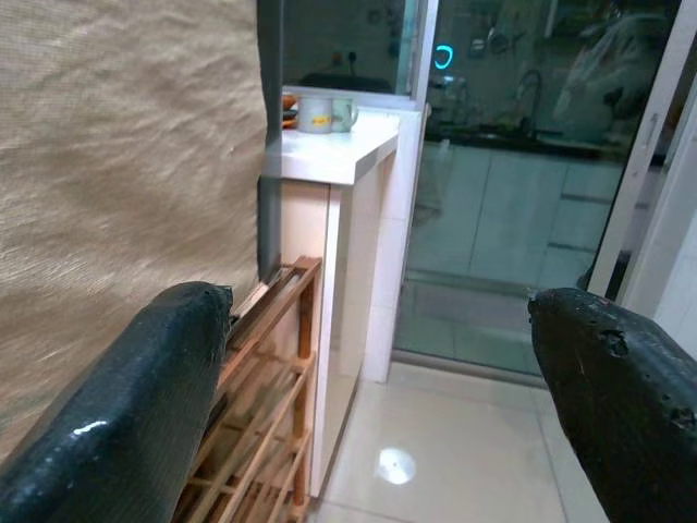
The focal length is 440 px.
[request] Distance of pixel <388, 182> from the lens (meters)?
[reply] 1.081 meters
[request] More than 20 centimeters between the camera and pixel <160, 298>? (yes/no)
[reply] no
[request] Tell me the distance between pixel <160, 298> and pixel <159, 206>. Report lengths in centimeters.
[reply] 24.6 centimeters
